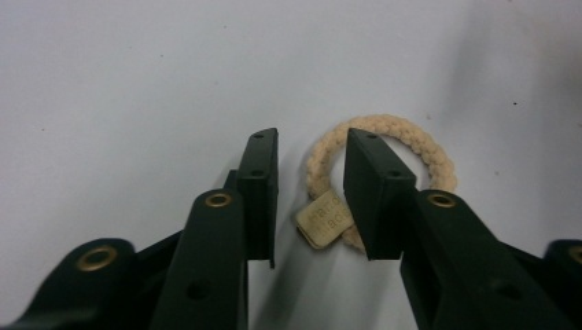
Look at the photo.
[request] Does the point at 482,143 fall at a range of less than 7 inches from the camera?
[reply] yes
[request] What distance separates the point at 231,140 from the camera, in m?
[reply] around 0.116 meters
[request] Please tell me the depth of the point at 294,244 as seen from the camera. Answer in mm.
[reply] around 100 millimeters
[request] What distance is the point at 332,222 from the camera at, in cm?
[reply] around 9.8 centimeters
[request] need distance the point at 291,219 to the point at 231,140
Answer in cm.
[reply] around 3.9 centimeters
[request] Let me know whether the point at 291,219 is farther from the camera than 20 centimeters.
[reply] no
